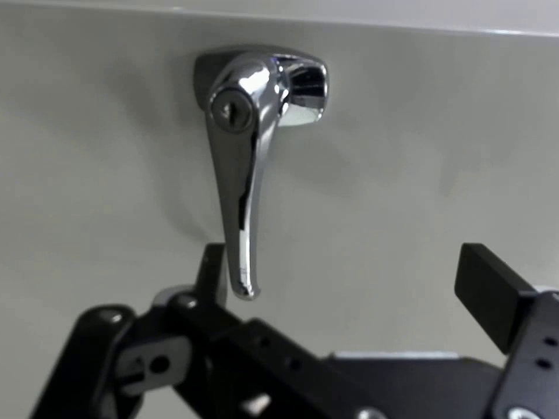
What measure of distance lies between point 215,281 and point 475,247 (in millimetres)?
92

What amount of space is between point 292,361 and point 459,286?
98 mm

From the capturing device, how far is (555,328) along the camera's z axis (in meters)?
0.10

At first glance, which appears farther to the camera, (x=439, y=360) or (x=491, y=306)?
(x=491, y=306)

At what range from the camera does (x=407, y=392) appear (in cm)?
8.6

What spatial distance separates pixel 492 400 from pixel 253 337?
4.6cm

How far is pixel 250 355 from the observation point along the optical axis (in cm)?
8.6

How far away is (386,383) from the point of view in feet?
0.29

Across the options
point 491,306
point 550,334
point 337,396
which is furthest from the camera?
point 491,306

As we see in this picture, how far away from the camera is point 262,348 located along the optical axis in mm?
88

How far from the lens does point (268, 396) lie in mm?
82

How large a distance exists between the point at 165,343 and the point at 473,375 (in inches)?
2.86

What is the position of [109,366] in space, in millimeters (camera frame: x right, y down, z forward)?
(-36, 33, 89)

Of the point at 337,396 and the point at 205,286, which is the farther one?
the point at 205,286

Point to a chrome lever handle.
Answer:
[236,174]

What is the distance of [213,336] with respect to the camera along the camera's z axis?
3.70 inches

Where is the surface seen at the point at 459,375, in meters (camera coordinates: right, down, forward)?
(0.038, 0.035, 0.092)

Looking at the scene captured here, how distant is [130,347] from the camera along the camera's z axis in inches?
3.99
